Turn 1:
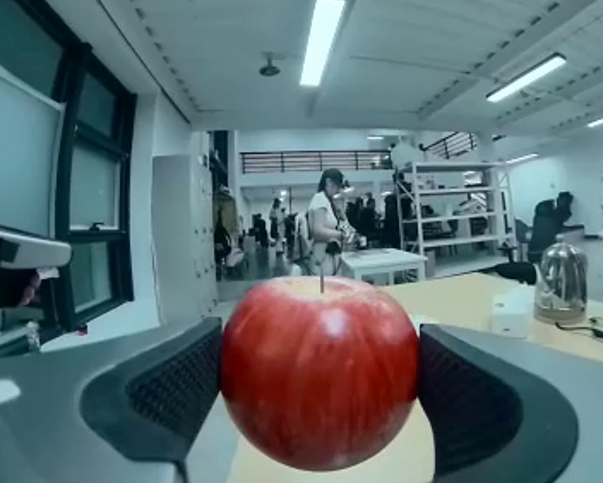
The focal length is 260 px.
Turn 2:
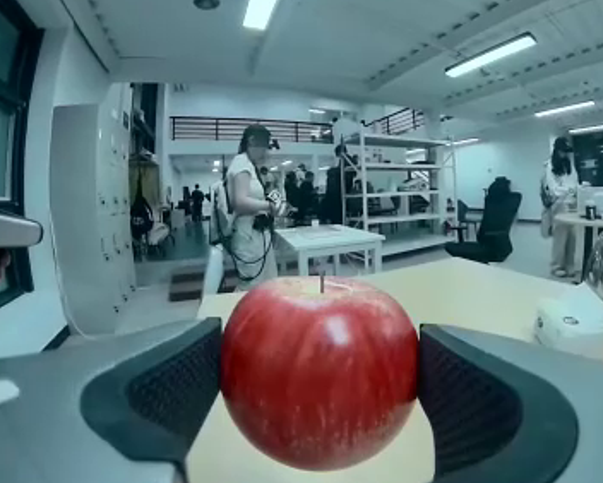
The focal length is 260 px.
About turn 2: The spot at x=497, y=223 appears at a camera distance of 2.1 m.
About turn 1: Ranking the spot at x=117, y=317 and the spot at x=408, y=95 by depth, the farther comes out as the spot at x=408, y=95.
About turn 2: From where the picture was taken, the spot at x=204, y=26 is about 2.0 m away.
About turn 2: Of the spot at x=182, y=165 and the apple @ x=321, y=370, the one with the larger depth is the spot at x=182, y=165.
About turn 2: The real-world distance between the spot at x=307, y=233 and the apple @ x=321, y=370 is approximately 1.8 m.
